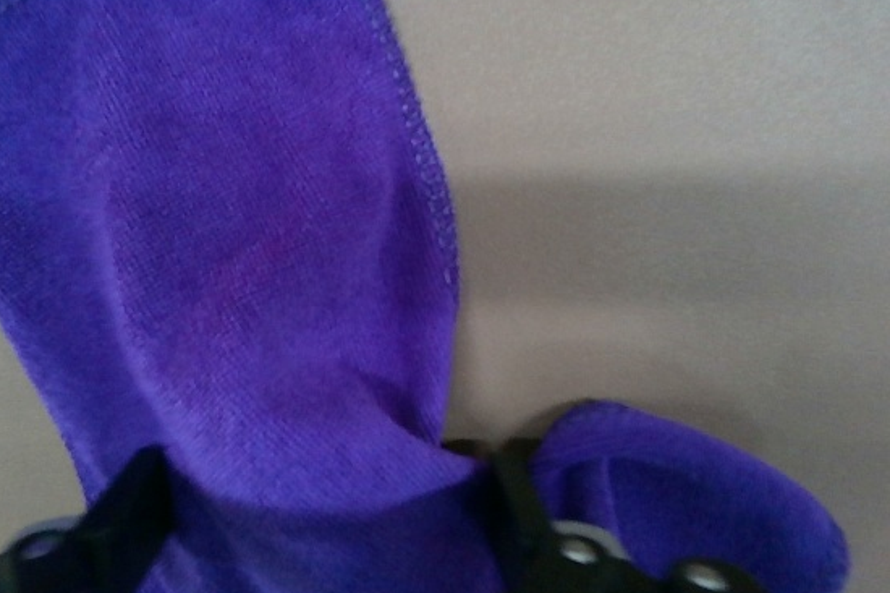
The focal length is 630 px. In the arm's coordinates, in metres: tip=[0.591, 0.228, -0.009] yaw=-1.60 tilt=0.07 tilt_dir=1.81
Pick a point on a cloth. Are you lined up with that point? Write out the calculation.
Cloth: at (245, 226)
Going straight down, the gripper lands at: (335, 472)
Error right in the picture ~ -0.015 m
Error up in the picture ~ 0.068 m
Picture right, in the arm's axes = (cos(yaw), sin(yaw)) = (cos(-1.60), sin(-1.60)) = (-0.029, -1.000)
Picture up, in the arm's axes = (-sin(yaw), cos(yaw)) = (1.000, -0.029)
Move = error right * picture right + error up * picture up = -0.015 * (-0.029, -1.000) + 0.068 * (1.000, -0.029) = (0.068, 0.013) m
New position = tip + move = (0.591, 0.228) + (0.068, 0.013) = (0.659, 0.241) m
Length of the move = sqrt(0.068**2 + 0.013**2) = 0.069 m
Lined up (within 0.02 m)? 0.069 >= 0.02, so no
